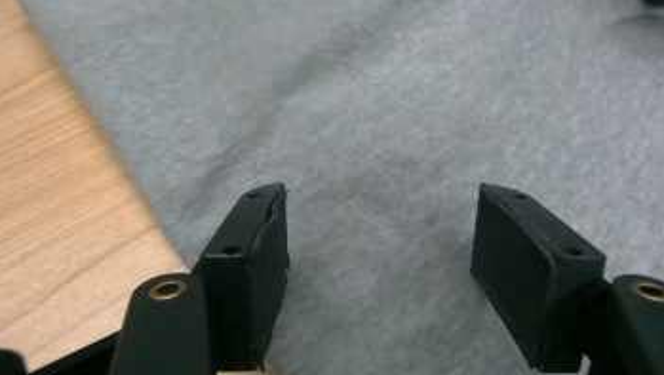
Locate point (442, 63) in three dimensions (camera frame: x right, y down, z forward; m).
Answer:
(0.038, -0.043, 0.143)

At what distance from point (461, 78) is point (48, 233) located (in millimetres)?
139

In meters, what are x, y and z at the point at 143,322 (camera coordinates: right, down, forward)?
(-0.028, 0.020, 0.061)

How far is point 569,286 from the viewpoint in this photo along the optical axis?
0.066m

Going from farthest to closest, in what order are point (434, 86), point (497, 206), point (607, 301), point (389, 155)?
point (434, 86)
point (389, 155)
point (497, 206)
point (607, 301)

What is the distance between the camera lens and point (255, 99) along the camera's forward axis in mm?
127

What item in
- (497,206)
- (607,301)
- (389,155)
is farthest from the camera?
(389,155)

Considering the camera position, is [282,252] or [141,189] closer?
[282,252]

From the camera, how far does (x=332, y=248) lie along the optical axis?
98 mm

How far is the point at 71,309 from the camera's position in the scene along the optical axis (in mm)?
115

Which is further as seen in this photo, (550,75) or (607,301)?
(550,75)

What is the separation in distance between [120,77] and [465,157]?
0.111 metres

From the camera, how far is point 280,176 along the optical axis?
11.0 cm

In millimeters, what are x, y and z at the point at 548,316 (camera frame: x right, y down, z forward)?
(36, 22, 67)

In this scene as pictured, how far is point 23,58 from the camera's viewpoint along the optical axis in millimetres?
162

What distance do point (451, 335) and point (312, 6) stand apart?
12.6 centimetres

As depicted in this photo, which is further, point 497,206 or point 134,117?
point 134,117

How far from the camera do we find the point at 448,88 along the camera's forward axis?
0.439ft

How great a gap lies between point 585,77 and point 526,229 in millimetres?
91

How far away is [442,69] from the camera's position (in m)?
0.141

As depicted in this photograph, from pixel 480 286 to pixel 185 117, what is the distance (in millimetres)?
93

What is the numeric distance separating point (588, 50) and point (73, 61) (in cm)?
18.6

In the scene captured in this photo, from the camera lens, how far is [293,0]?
160 millimetres
